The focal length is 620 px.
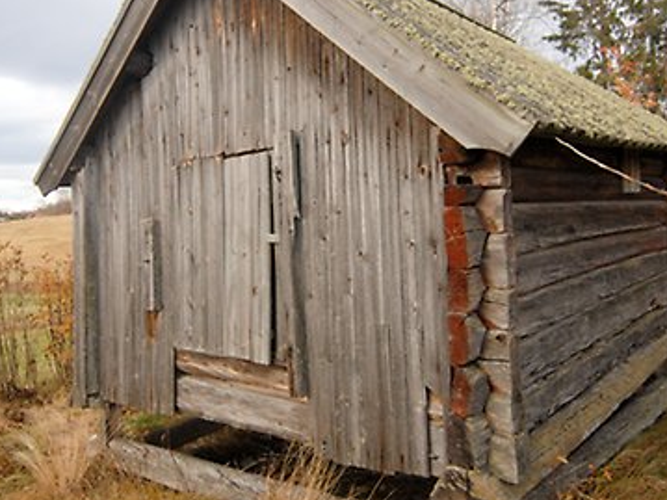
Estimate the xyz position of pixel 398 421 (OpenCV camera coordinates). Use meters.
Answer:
(0.44, 1.16, 4.20)

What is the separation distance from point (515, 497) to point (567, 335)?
1.38 m

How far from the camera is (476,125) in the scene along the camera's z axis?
11.4ft

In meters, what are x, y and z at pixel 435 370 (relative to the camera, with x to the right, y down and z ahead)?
(0.66, 0.78, 3.99)

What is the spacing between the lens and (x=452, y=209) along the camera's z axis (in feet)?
12.6

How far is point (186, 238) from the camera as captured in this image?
534 centimetres

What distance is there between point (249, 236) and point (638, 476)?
12.7 feet

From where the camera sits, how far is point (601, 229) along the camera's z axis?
18.0ft

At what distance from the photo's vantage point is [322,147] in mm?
4484

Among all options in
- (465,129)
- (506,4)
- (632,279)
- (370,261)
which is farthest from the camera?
(506,4)

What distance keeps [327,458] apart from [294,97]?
271cm

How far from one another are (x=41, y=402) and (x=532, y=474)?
7.52 m

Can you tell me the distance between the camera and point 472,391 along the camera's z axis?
3.81 meters

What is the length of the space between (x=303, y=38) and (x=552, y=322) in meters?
2.78

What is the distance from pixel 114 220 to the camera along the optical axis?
5.90 metres

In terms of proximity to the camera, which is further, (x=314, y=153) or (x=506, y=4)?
(x=506, y=4)

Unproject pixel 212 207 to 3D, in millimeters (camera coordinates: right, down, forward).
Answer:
(-1009, -357, 5147)

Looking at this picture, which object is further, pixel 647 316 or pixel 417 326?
pixel 647 316

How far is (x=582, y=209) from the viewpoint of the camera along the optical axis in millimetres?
5125

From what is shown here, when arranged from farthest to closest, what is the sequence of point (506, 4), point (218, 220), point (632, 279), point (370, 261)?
point (506, 4) > point (632, 279) > point (218, 220) > point (370, 261)

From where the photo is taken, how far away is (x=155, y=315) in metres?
5.65

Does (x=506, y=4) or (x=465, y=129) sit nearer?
(x=465, y=129)

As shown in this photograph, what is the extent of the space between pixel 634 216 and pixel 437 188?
3439 mm
